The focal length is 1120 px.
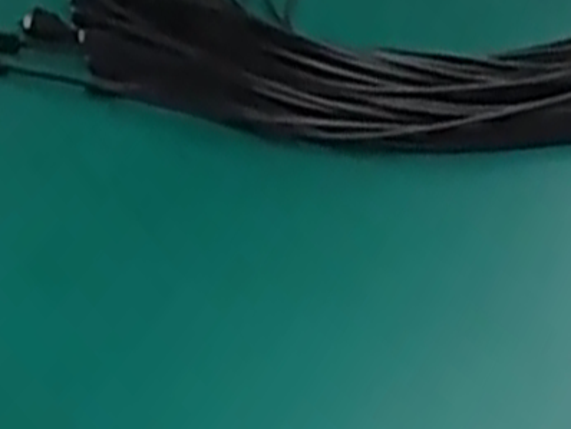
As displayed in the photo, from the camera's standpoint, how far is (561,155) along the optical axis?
634mm

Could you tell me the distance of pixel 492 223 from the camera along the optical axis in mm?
665

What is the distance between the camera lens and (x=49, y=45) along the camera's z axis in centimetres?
72.6

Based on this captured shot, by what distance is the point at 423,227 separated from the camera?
0.671m

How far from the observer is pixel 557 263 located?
0.687m

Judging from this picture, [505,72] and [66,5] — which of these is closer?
[505,72]

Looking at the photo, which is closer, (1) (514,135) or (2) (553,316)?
(1) (514,135)

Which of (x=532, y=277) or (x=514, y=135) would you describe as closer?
(x=514, y=135)

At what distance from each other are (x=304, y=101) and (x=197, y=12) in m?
0.107

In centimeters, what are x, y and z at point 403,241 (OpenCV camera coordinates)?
(7.2, 1.7, 67.9)

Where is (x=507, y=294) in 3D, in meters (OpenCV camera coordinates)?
(0.140, 0.051, 0.701)

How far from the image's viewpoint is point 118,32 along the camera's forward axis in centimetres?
69.6

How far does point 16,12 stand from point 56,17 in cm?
3.7

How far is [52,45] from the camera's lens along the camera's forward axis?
72.6cm

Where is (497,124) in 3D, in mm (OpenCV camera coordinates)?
(118, -51, 617)

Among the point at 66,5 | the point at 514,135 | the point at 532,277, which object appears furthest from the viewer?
the point at 66,5

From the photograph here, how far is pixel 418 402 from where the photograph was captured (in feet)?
2.447

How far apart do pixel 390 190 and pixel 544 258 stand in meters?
0.111

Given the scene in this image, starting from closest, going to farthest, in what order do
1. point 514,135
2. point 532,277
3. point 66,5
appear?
point 514,135, point 532,277, point 66,5

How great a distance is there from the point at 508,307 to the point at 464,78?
16.8 cm

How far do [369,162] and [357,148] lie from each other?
0.041 feet

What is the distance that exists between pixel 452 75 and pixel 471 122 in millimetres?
29

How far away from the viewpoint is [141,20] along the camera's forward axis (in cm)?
69.4
